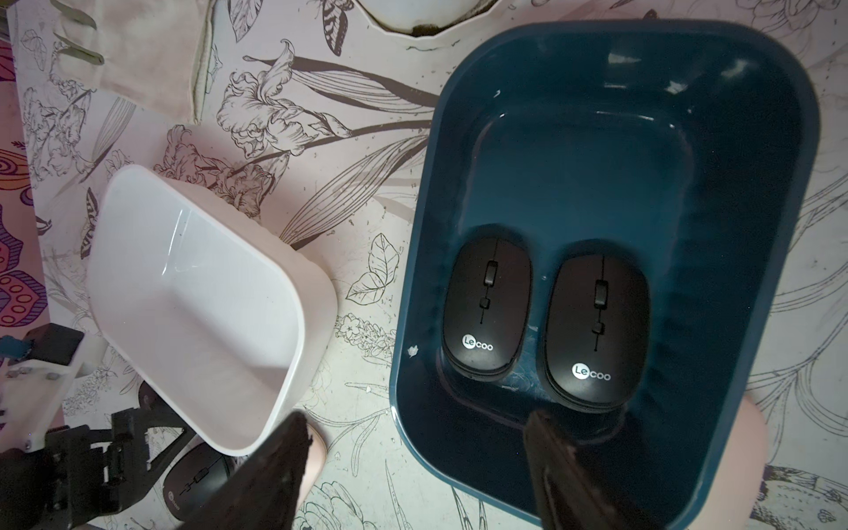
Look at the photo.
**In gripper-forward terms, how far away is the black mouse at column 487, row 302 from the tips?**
About 10.8 cm

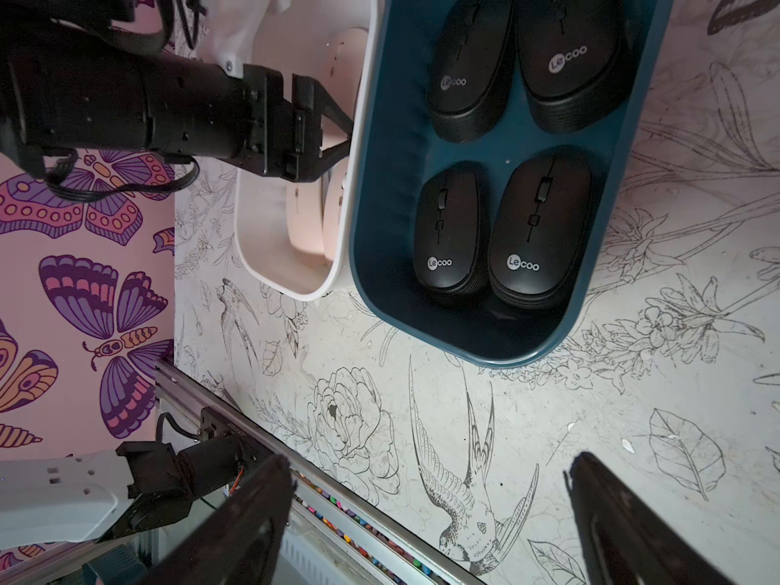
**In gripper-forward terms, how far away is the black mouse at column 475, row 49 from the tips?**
About 20.5 cm

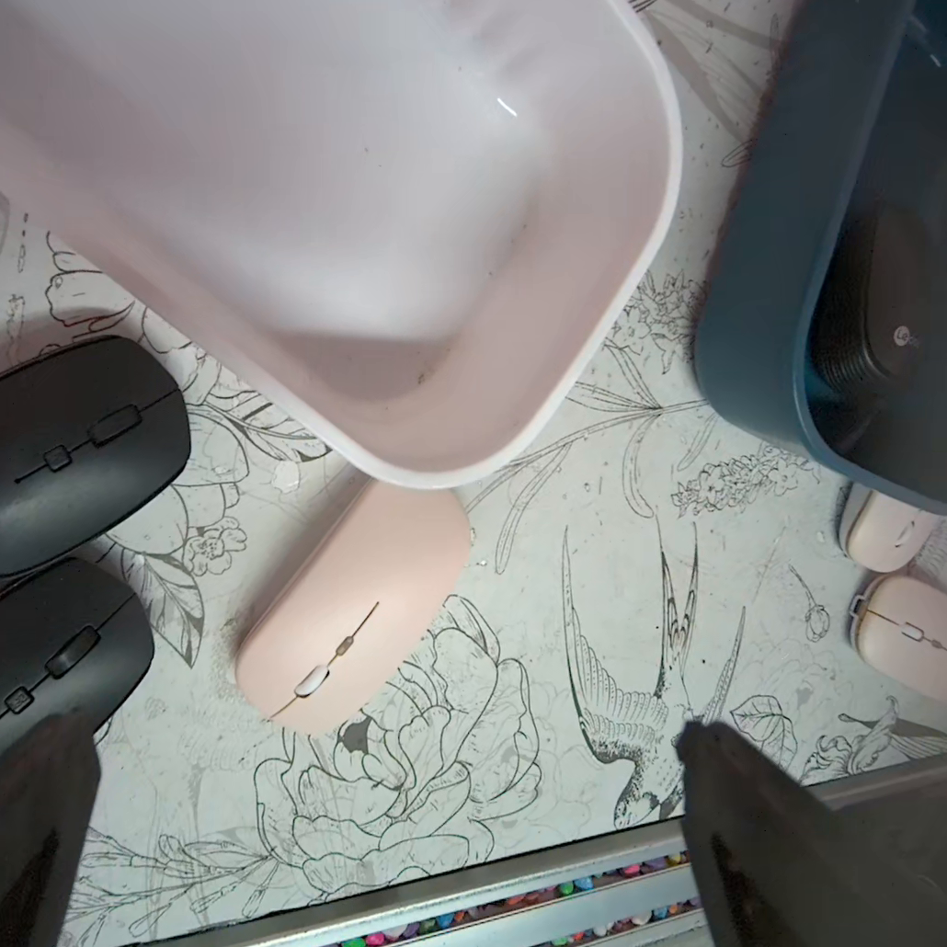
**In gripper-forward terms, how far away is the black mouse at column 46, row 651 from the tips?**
About 8.8 cm

